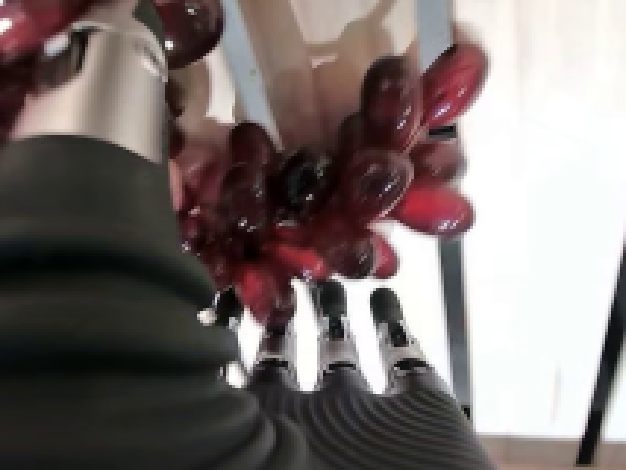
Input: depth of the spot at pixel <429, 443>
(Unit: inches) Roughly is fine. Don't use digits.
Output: Three inches.
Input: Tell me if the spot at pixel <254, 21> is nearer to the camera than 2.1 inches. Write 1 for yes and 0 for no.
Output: 0
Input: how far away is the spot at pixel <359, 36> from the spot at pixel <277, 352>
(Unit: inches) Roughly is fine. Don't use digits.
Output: Five inches.
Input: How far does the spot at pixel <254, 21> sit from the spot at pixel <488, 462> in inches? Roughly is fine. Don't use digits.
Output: Six inches.
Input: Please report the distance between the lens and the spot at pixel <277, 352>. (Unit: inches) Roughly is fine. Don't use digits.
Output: Six inches.
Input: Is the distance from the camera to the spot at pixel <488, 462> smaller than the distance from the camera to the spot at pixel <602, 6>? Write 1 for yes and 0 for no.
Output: 1
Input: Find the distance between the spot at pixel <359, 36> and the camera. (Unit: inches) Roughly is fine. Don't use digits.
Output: Five inches.
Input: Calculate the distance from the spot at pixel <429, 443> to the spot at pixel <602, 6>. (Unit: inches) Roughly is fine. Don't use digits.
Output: Five inches.
